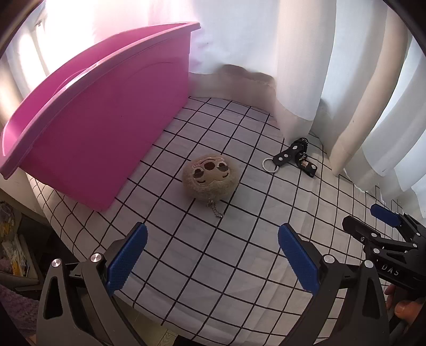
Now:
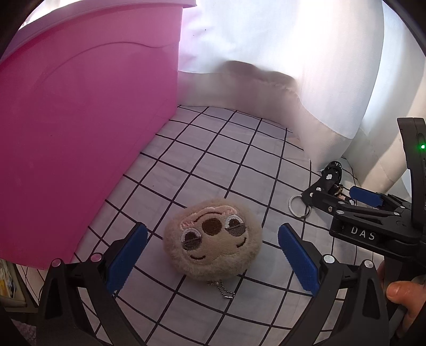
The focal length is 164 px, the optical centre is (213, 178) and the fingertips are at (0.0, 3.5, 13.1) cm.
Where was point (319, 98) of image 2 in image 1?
[285, 92]
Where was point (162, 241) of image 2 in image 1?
[179, 181]
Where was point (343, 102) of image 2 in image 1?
[300, 95]
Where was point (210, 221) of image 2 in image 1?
[208, 163]
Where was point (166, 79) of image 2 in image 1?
[180, 80]
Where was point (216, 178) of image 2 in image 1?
[214, 145]
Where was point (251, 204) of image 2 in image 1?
[236, 161]
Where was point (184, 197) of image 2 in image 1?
[193, 156]
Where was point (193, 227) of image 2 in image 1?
[199, 166]
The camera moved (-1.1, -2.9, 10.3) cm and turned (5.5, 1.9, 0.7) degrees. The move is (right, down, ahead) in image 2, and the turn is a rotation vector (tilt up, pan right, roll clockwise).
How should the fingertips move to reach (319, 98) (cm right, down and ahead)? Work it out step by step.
Same point in image 1: (285, 92)
Lens distortion: too large to triangulate
Depth by eye ≈ 14.6 cm
Right of the camera ≈ 12.5 cm
Down from the camera ≈ -9.4 cm
Offset = (right, down, depth) - fingertips = (12.5, -9.4, 14.6) - (0.0, 3.5, 13.1) = (12.5, -12.9, 1.5) cm
If I closed now, would that point be between the fingertips? no
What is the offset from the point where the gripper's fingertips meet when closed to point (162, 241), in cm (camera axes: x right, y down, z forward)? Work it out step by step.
Same point in image 1: (179, 181)
Lens distortion: too large to triangulate
Depth by eye ≈ 14.1 cm
Right of the camera ≈ -4.8 cm
Down from the camera ≈ 6.0 cm
Offset = (right, down, depth) - fingertips = (-4.8, 6.0, 14.1) - (0.0, 3.5, 13.1) = (-4.8, 2.5, 1.0) cm
If I closed now, would that point be between the fingertips? no
